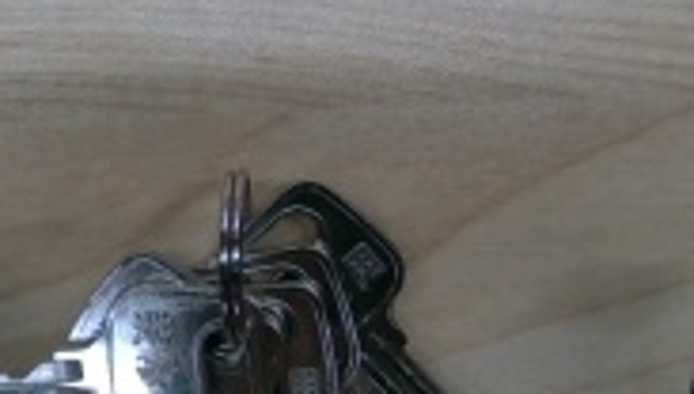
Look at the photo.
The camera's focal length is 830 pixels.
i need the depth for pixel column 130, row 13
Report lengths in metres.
~0.096 metres

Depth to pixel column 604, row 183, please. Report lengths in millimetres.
~110 millimetres

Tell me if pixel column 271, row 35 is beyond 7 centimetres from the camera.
yes

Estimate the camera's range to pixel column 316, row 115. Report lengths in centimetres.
~10.2 centimetres

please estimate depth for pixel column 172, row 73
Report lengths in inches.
~3.9 inches

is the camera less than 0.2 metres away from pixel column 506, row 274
yes

